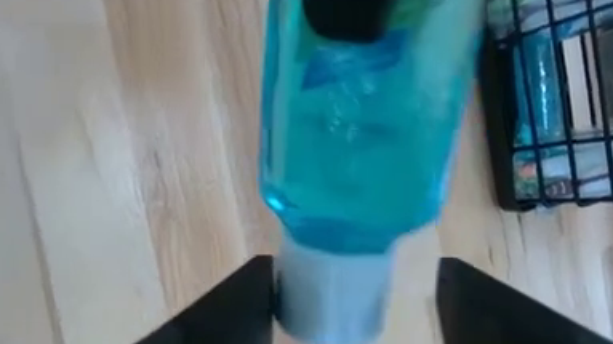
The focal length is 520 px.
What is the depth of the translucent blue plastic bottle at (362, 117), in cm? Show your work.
Physical span ≈ 3.3 cm
Edges: (262, 107), (456, 128)
Span in pixels = √((456 − 262)² + (128 − 107)²) = 195 px
Depth = focal length × physical span / span in pixels = 520 × 3.3 / 195 = 8.8 cm
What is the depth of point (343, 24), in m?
0.075
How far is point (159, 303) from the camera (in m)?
0.234
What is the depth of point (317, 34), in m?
0.081
